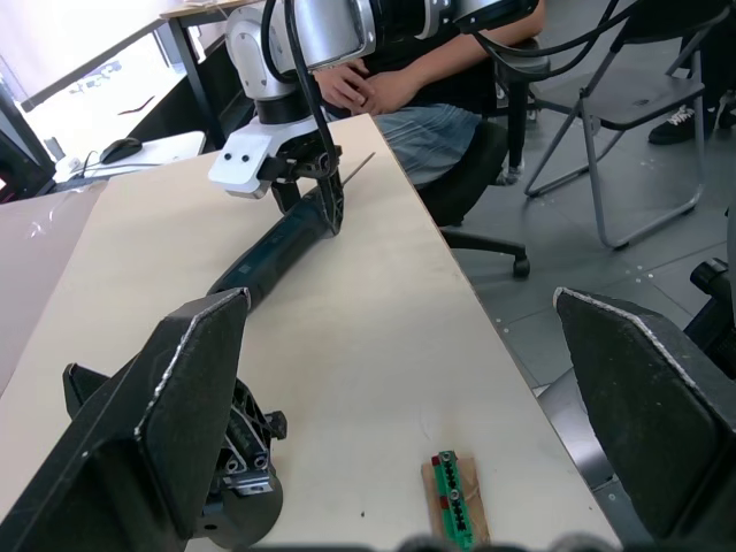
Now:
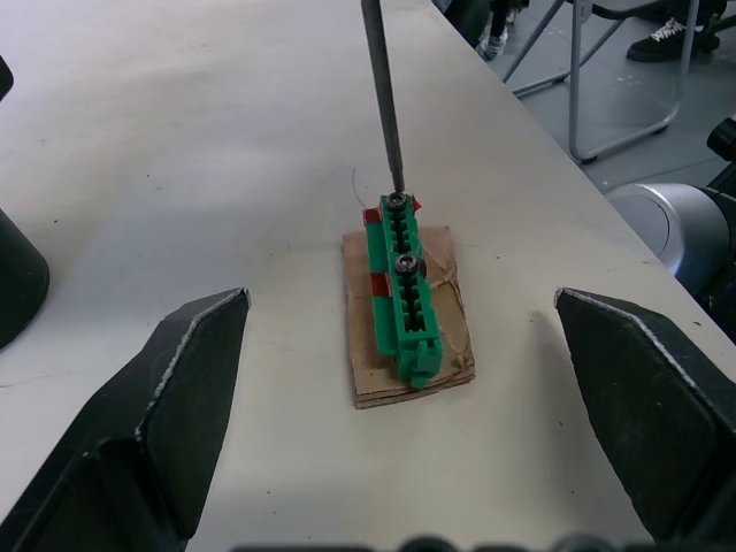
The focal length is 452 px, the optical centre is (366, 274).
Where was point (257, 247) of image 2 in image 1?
[381, 472]
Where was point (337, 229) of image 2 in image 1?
[419, 459]
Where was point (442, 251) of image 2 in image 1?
[470, 474]
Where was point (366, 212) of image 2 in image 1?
[433, 459]
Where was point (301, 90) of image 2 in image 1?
[387, 353]
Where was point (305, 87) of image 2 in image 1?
[389, 350]
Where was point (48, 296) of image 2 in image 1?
[286, 503]
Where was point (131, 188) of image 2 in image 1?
[309, 432]
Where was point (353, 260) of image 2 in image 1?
[429, 482]
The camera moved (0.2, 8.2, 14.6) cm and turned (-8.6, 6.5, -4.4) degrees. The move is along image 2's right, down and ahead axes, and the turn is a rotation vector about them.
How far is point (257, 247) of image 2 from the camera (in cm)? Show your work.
Same point in image 1: (381, 472)
Lens distortion: small
With the camera's turn undone = (381, 472) rotated by (8.6, -6.5, 4.4) degrees = (318, 395)
Parallax in y = 395 - 247 = 148 px
Pixels from centre = 395 - 274 = 121 px
Depth = (focal length × move down - pixels from centre × move ahead) / parallax = (452 × 8.2 - 121 × 14.6) / 148 = (3706.4 - 1766.6) / 148 = 1939.8 / 148 = 13.1 cm
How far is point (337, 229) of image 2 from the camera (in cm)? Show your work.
Same point in image 1: (419, 459)
Lens distortion: small
With the camera's turn undone = (419, 459) rotated by (8.6, -6.5, 4.4) degrees = (355, 385)
Parallax in y = 385 - 229 = 156 px
Pixels from centre = 385 - 274 = 111 px
Depth = (focal length × move down - pixels from centre × move ahead) / parallax = (452 × 8.2 - 111 × 14.6) / 156 = (3706.4 - 1620.6) / 156 = 2085.8 / 156 = 13.4 cm
